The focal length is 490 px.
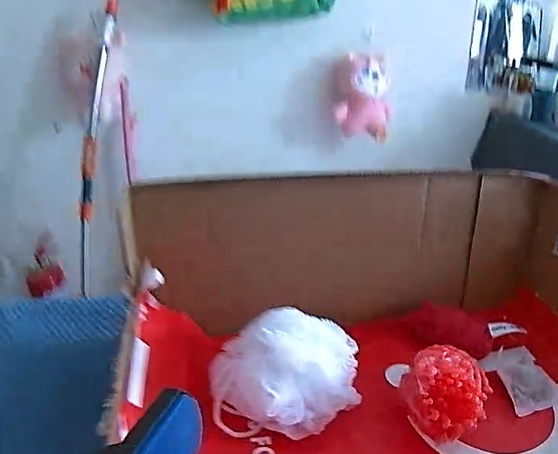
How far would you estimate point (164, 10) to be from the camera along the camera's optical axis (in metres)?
1.194

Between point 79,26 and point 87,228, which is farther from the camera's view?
point 87,228

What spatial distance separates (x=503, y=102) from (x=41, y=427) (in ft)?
4.938

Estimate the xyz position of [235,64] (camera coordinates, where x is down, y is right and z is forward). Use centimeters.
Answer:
(-43.7, -13.2, 127.6)

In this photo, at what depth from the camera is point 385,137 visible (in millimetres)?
1396

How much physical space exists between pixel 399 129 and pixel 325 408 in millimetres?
1234

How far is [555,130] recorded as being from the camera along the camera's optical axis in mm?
1187

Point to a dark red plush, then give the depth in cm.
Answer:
(448, 327), 36.6 cm

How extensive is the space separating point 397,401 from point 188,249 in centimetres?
19.2

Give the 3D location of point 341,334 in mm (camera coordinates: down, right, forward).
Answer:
(73, 41, 322)

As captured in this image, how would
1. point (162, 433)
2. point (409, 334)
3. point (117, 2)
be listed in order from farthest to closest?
1. point (117, 2)
2. point (409, 334)
3. point (162, 433)

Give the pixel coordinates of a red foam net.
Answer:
(453, 393)

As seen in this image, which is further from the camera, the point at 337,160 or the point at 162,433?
the point at 337,160

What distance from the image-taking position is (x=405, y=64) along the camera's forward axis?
52.40 inches

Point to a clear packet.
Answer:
[527, 386]

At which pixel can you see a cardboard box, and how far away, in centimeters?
(318, 236), 38.3 centimeters

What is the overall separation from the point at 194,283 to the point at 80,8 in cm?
111.5

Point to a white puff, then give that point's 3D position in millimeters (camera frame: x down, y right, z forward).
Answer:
(282, 382), at (91, 0, 281)

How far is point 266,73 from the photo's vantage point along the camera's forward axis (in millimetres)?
1297

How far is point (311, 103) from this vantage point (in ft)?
4.414

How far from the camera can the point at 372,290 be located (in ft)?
1.340

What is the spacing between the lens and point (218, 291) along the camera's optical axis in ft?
1.281
